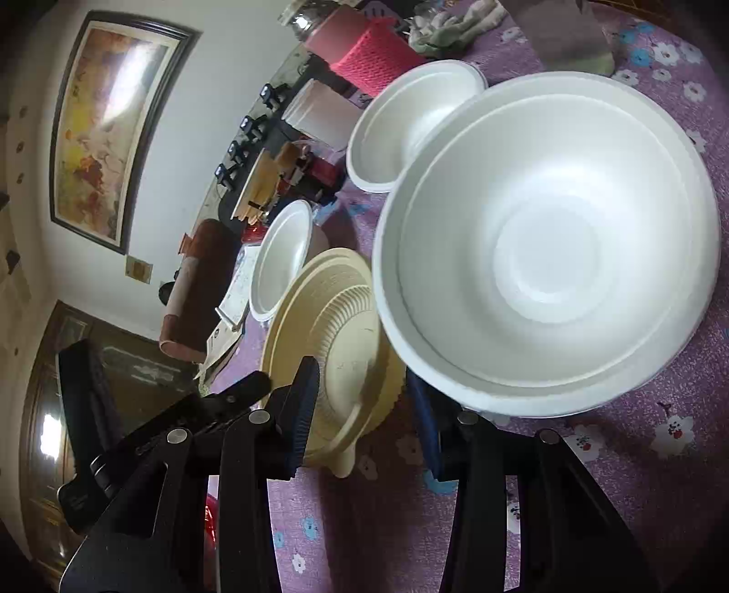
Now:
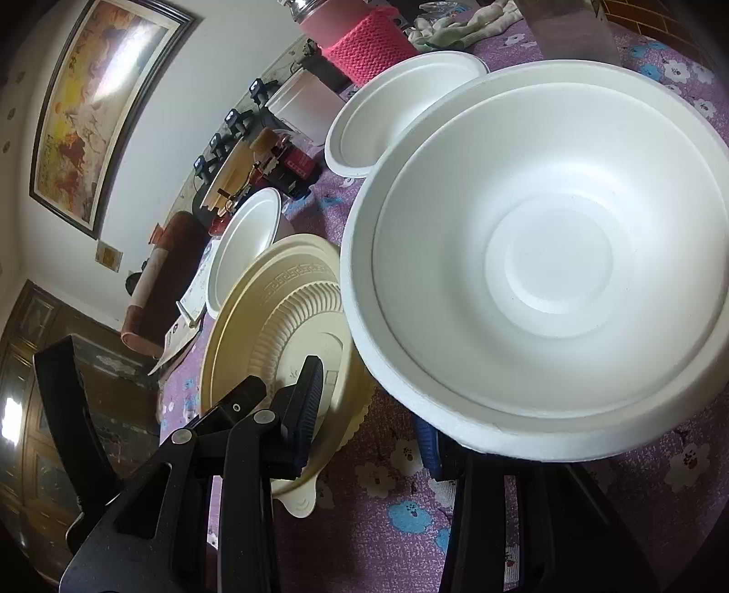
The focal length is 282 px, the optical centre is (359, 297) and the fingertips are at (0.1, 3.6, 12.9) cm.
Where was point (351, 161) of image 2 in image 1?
[373, 174]
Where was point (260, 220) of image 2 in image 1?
[294, 231]
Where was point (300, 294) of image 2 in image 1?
[343, 297]
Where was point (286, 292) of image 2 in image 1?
[330, 297]
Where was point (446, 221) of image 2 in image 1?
[460, 231]
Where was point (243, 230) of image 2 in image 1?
[279, 240]
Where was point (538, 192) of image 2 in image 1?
[536, 195]
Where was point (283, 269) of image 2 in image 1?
[324, 278]
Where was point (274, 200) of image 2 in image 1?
[305, 211]
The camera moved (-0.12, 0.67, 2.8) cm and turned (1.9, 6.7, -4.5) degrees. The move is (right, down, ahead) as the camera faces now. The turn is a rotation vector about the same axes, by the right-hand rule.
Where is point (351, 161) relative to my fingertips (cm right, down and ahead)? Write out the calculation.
In image 1: (373, 174)
Lens distortion: too large to triangulate
Depth by eye: about 19.2 cm
Right of the camera: about -0.6 cm
Down from the camera: about -10.1 cm
From the fingertips = (right, down, depth) - fingertips = (-0.6, -10.1, 19.2) - (0.1, 3.6, 12.9) = (-0.7, -13.7, 6.3) cm
Between the fingers? no
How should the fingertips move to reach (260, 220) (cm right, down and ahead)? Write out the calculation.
In image 1: (294, 231)
Lens distortion: too large to triangulate
Depth by eye: about 28.0 cm
Right of the camera: about -10.6 cm
Down from the camera: about -8.3 cm
From the fingertips = (right, down, depth) - fingertips = (-10.6, -8.3, 28.0) - (0.1, 3.6, 12.9) = (-10.7, -11.9, 15.1) cm
Between the fingers? no
